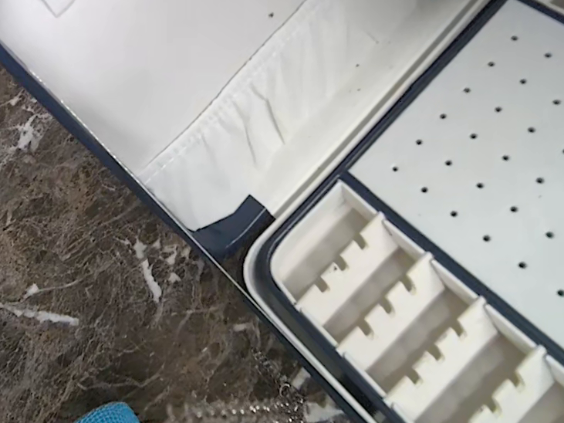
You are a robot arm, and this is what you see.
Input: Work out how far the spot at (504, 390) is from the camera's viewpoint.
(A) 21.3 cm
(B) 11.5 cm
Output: A
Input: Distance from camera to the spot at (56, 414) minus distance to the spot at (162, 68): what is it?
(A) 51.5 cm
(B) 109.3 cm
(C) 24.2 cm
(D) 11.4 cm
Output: D
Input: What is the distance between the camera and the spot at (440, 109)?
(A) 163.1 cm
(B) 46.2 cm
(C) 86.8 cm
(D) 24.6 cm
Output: D
